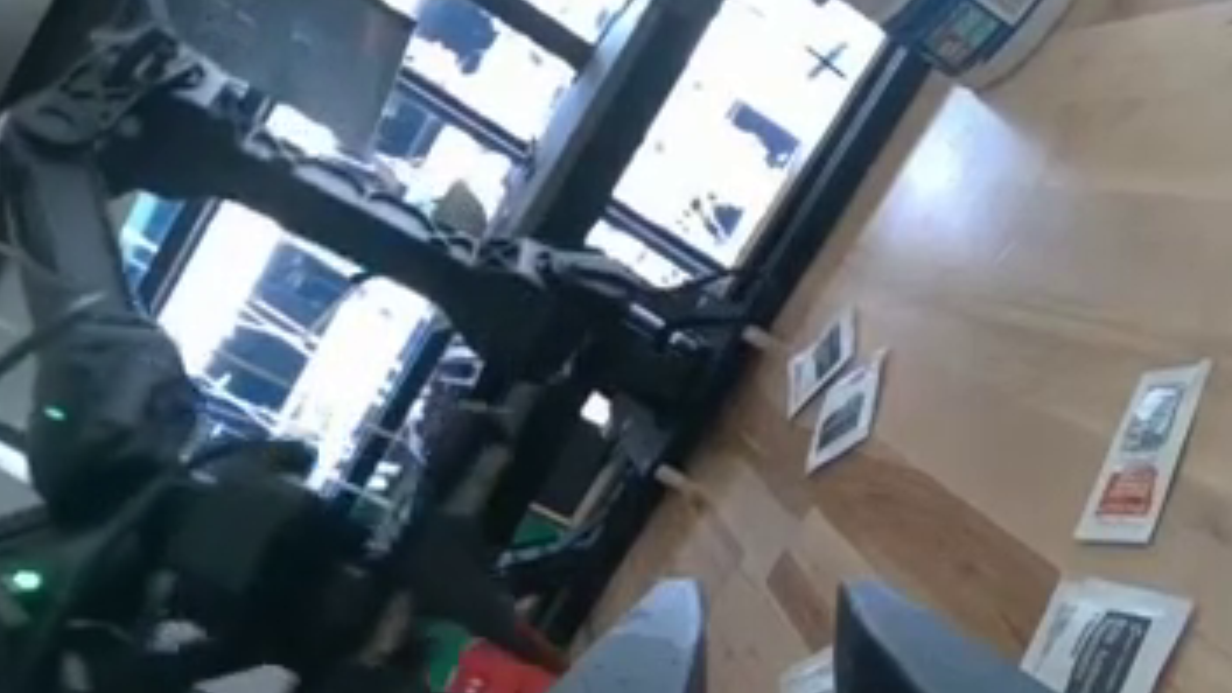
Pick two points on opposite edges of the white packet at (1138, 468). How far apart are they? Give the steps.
Actual size ≈ 5.8 cm
Opposite edges: (1112, 540), (1176, 369)
Apparent size = √((1176 - 1112)² + (540 - 369)²) = 183 px
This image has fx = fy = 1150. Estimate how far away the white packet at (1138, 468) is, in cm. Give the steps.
Distance = focal length × actual size / apparent size = 1150 × 5.8 / 183 = 36.4 cm
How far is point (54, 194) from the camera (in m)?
0.546
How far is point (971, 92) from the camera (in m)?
0.636
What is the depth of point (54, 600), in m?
0.403
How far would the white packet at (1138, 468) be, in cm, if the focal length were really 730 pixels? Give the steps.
Distance = focal length × actual size / apparent size = 730 × 5.8 / 183 = 23.1 cm
